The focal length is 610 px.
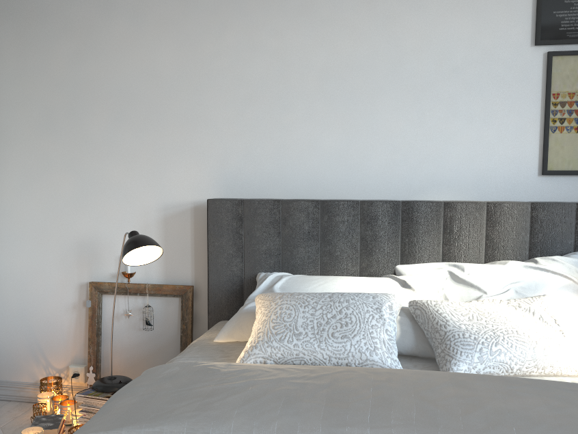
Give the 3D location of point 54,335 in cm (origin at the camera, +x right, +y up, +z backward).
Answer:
(-118, -60, -301)

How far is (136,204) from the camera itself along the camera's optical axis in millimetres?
2893

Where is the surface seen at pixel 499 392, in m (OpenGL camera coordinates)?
(0.52, -0.44, -1.51)

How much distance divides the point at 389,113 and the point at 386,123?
5 cm

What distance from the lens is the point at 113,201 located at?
291 cm

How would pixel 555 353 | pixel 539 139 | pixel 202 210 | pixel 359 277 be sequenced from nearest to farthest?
pixel 555 353 < pixel 359 277 < pixel 539 139 < pixel 202 210

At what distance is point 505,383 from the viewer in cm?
159

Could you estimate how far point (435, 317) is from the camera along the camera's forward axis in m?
1.97

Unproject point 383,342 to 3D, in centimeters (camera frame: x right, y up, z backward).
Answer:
(30, -39, -189)

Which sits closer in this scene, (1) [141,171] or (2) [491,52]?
(2) [491,52]

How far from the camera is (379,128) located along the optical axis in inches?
105

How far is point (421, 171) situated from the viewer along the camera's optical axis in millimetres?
2660

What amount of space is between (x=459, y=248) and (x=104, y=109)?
1749 millimetres

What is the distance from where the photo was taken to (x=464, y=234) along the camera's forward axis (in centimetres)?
248

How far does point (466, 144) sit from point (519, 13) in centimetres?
57

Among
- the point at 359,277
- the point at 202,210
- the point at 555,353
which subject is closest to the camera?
the point at 555,353

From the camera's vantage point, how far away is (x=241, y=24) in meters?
2.75

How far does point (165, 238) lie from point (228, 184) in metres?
0.41

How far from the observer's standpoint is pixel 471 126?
261 cm

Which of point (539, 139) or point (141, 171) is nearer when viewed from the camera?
point (539, 139)

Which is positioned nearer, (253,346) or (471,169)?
(253,346)

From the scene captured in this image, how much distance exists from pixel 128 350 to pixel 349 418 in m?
1.85

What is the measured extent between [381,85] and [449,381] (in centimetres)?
148
